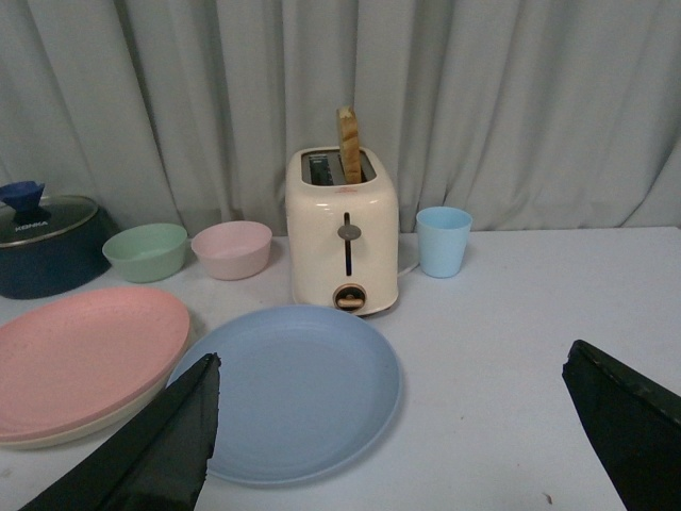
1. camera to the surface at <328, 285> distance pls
50.4 centimeters.
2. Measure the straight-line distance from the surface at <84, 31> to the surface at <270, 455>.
55.8 centimeters.
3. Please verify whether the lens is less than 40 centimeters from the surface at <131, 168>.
No.
